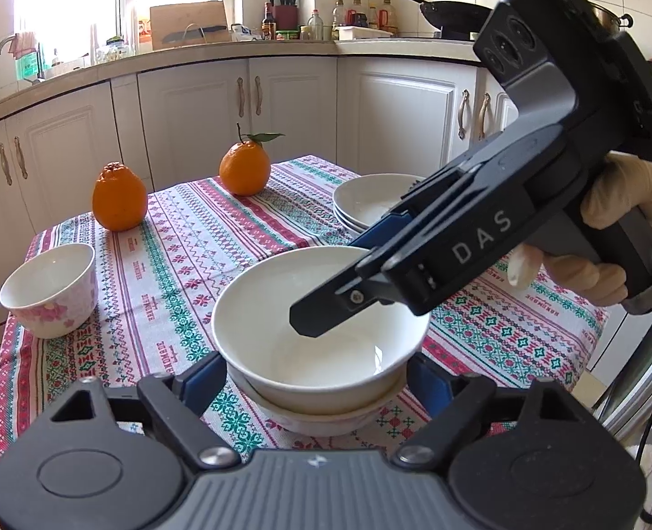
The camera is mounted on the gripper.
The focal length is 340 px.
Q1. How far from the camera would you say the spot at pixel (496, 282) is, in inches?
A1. Somewhere near 12.4 in.

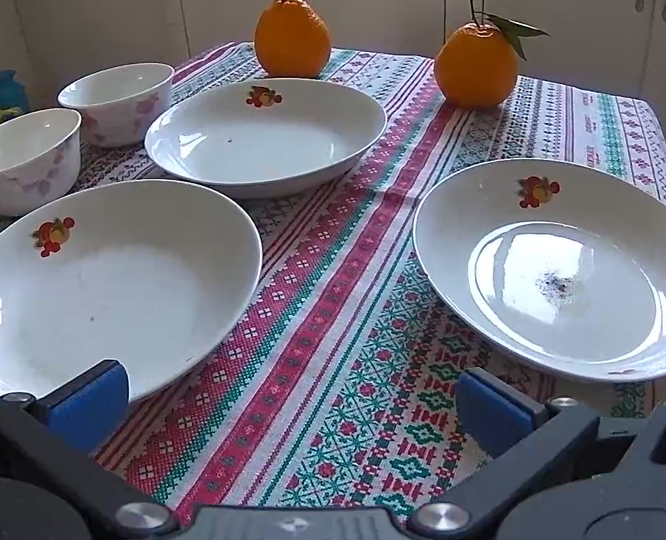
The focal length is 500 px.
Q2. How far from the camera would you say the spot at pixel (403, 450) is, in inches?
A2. Somewhere near 7.9 in.

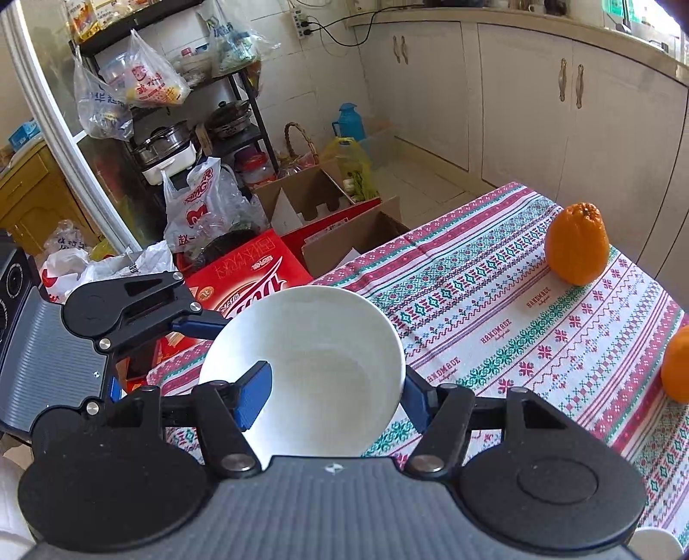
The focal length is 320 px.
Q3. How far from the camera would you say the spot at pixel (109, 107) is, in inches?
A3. Somewhere near 30.6 in.

